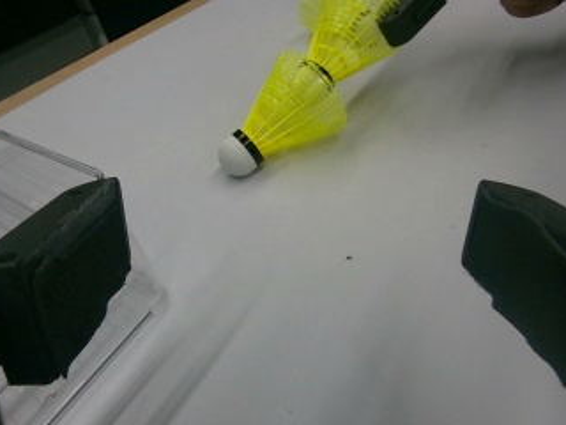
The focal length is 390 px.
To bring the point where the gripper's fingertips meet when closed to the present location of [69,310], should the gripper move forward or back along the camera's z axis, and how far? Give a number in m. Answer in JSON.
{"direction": "back", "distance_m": 0.042}

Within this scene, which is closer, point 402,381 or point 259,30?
point 402,381

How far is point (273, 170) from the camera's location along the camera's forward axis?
257 millimetres

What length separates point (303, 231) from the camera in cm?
21.5

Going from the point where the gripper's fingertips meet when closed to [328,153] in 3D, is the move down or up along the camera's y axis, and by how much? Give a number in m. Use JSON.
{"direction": "up", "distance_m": 0.042}

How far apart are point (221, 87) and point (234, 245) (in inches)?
7.69

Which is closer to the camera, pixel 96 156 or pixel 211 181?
pixel 211 181

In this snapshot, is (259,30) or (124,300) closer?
(124,300)

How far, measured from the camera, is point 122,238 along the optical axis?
3.50 inches

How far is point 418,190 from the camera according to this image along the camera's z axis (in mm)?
225

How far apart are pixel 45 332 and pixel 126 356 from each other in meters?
0.123

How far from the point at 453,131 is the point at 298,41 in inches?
8.55

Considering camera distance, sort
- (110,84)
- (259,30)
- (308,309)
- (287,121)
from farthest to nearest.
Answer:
(259,30) → (110,84) → (287,121) → (308,309)

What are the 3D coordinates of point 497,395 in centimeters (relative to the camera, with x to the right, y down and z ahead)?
(7.9, 6.8, 14.3)

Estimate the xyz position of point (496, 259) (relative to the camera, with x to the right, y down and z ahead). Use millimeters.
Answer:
(45, 10, 83)

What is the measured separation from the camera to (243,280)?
7.72 inches

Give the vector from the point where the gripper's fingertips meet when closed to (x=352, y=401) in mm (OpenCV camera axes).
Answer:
(21, 71, 37)

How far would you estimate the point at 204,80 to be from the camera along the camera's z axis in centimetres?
37.1

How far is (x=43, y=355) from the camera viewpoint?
6.5 centimetres

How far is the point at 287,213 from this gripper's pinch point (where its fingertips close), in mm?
114

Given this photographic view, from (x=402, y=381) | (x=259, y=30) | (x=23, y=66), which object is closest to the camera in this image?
(x=402, y=381)

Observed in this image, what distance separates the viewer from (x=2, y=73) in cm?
146.9

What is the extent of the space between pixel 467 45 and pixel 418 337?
0.292 m

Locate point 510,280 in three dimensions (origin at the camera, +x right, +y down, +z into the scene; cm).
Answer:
(4.6, 1.4, 8.0)

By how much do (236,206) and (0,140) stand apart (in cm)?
12.8

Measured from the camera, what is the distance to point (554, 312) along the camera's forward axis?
71mm

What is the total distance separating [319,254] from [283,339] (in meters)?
0.050
